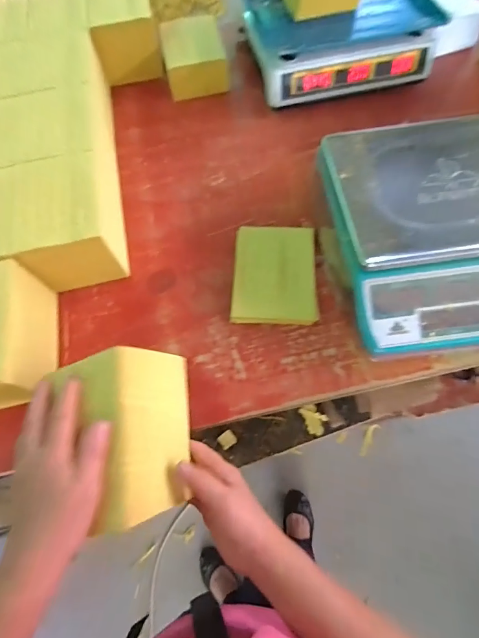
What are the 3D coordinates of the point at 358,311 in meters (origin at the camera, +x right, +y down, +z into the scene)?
(0.150, -0.009, 0.453)

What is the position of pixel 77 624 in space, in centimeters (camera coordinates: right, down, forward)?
(-45.6, 85.8, 101.6)

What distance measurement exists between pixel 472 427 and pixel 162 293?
1195 millimetres

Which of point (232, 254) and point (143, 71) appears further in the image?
point (143, 71)

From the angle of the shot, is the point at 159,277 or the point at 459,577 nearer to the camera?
the point at 159,277

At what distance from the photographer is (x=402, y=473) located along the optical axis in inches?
47.06

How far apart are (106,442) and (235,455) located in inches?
26.02

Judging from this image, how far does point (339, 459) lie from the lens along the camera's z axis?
4.033 feet

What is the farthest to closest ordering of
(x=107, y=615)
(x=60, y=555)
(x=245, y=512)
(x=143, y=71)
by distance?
(x=107, y=615) → (x=143, y=71) → (x=245, y=512) → (x=60, y=555)

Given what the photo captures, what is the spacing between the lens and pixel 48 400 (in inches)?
14.27

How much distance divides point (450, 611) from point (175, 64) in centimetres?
152.1

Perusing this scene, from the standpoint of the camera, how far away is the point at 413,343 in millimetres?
454

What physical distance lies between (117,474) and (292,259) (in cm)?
37.4

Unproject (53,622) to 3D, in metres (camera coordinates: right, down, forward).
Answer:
(-0.516, 0.843, 1.003)

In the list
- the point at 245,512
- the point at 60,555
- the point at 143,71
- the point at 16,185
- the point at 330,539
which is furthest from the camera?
the point at 330,539

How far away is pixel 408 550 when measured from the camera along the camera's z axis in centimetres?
110.7

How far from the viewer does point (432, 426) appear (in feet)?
3.979

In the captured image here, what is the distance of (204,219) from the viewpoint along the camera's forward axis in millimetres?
602

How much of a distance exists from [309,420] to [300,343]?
512 mm

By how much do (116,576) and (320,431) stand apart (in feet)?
2.517

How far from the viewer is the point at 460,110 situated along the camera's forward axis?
25.60 inches

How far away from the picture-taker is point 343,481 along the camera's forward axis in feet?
3.968

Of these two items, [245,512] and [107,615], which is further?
[107,615]
